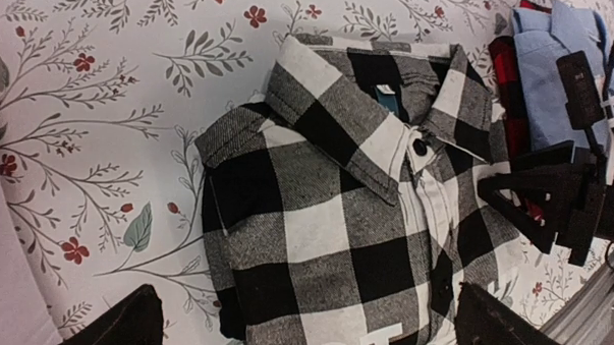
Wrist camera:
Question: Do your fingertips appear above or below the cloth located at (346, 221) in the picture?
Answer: Below.

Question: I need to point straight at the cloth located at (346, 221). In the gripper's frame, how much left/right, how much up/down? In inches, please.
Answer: 0.8 inches to the right; 1.7 inches down.

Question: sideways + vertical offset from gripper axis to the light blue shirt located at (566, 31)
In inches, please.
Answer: 10.2 inches to the right; 2.4 inches up.

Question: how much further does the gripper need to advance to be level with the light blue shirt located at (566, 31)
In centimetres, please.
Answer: 23.1 centimetres.

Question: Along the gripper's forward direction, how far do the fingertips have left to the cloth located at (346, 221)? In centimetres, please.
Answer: 9.4 centimetres.

